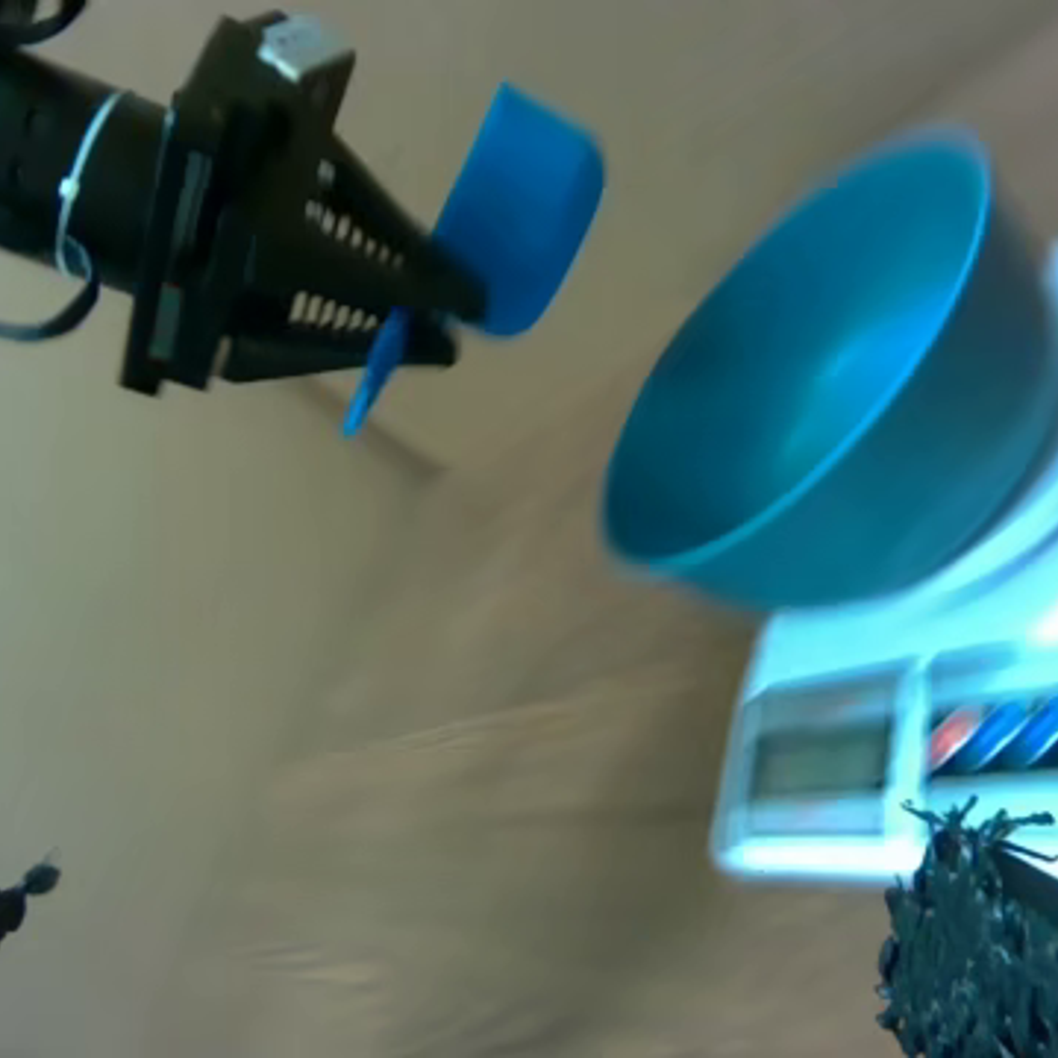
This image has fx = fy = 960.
The span of the round deep blue plastic bowl at x=877, y=459 from edge to edge is 132mm.
Between the round deep blue plastic bowl at x=877, y=459 and the blue scoop at x=530, y=186, the one closer to the camera is the round deep blue plastic bowl.
